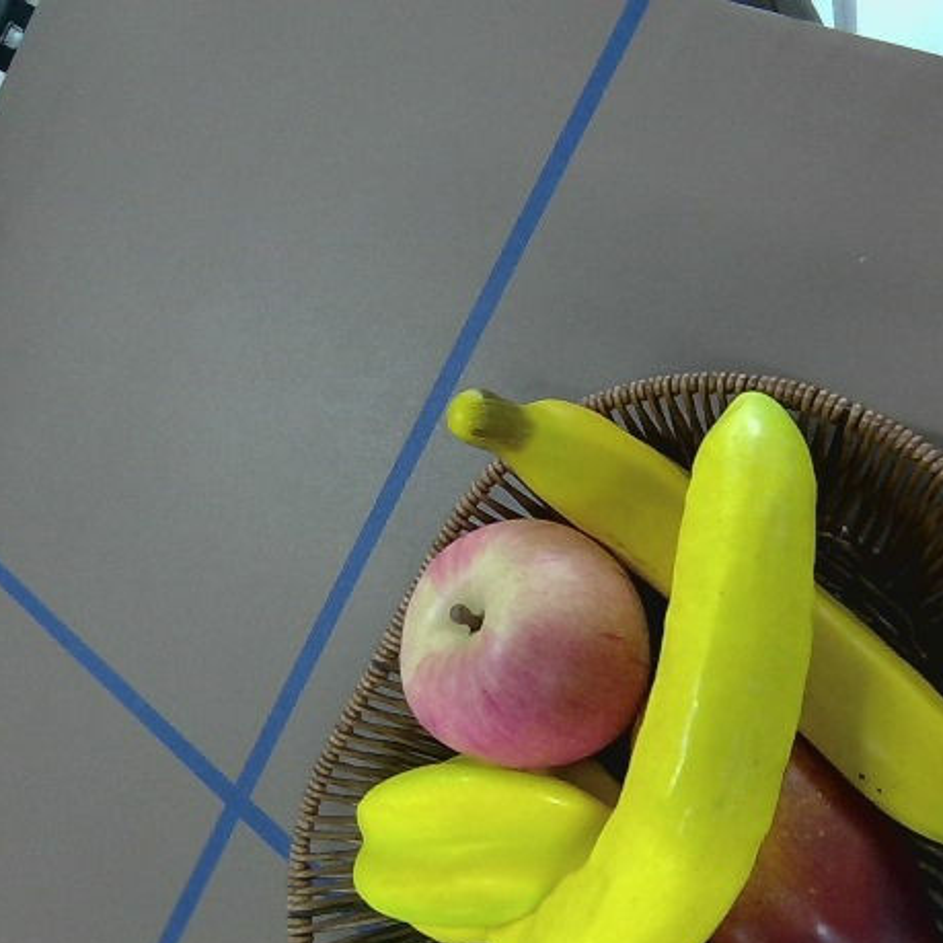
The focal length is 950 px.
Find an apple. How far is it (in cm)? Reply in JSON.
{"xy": [524, 642], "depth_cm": 28.7}
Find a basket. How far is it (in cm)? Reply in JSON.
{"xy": [923, 555], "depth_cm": 30.2}
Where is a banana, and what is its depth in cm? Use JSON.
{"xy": [876, 720], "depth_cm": 26.8}
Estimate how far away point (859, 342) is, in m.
0.340
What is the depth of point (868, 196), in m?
0.346
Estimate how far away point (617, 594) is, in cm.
30.0
